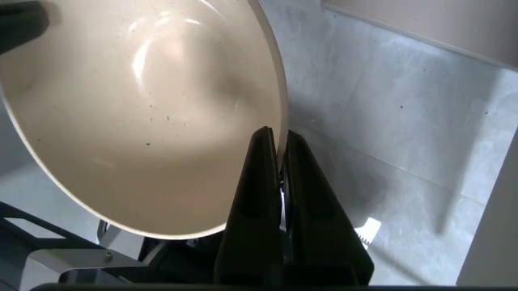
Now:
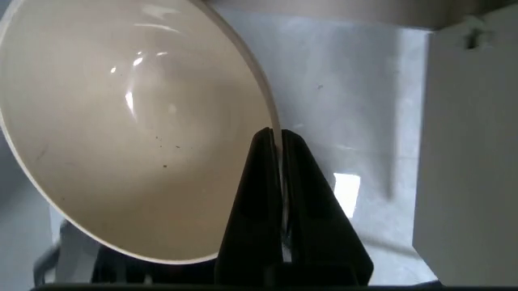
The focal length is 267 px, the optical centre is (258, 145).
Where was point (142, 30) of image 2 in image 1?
out of view
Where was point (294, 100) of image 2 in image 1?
[372, 113]
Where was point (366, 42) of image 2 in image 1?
[460, 77]
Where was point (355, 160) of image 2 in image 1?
[415, 186]
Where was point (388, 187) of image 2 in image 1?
[440, 222]
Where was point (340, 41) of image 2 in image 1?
[435, 70]
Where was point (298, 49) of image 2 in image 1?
[391, 67]
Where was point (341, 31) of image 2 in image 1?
[439, 62]
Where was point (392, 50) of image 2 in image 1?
[486, 91]
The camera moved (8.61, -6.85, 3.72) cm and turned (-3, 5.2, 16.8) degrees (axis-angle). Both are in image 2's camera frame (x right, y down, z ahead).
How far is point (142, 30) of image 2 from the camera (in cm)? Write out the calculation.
Same point in image 1: out of view, so can't triangulate
Estimated depth ≈ 15.6 cm
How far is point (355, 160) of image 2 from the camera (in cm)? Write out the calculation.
Same point in image 1: (415, 186)
Lens distortion: small
With the camera's turn undone = (415, 186) rotated by (3, -5.2, -16.8) degrees = (387, 129)
Shift in x = 387 − 355 = 32 px
Pixels from centre = 387 − 258 = 129 px
Depth = (focal length × move right − pixels from centre × move ahead) / shift = (267 × 8.61 − 129 × 3.72) / 32 = (2298.87 − 479.88) / 32 = 1818.99 / 32 = 56.8 cm
